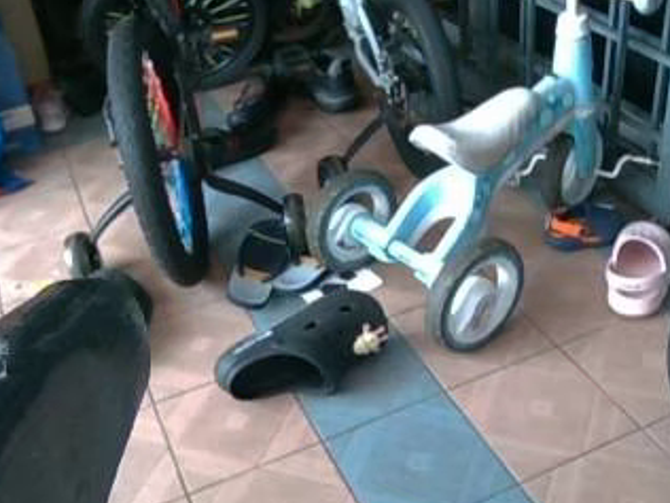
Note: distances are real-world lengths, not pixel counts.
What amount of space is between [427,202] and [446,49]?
0.861 ft

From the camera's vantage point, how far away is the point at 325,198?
1.33 m

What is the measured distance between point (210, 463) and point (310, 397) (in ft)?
0.53

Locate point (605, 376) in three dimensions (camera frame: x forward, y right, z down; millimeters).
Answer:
(1144, 364, 168)

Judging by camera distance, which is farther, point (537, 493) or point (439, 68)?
point (439, 68)

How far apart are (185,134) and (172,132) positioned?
2.5 centimetres

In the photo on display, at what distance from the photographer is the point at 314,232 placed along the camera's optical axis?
1.33m

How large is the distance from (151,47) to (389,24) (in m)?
0.42

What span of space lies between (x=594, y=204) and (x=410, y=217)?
309mm

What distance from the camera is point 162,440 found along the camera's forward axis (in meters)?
1.17

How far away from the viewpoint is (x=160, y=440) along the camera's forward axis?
1.18 metres

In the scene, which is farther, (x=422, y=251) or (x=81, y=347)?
(x=422, y=251)

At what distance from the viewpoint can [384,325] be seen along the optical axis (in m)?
1.21

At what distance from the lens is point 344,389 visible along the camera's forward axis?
119.4 centimetres

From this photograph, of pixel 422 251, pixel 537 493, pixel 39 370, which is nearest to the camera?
pixel 39 370

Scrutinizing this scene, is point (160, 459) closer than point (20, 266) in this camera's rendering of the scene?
Yes

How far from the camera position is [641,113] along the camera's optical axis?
1.39 meters

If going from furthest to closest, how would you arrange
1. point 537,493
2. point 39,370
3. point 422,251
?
point 422,251
point 537,493
point 39,370

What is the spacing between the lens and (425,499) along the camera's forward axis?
1.03 metres

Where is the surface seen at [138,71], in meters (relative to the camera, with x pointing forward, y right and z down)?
(1.228, -0.273, -0.253)

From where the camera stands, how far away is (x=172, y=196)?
56.07 inches

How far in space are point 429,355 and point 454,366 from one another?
0.137 ft

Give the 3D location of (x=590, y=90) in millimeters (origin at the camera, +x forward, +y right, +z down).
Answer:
(1304, 389, -244)
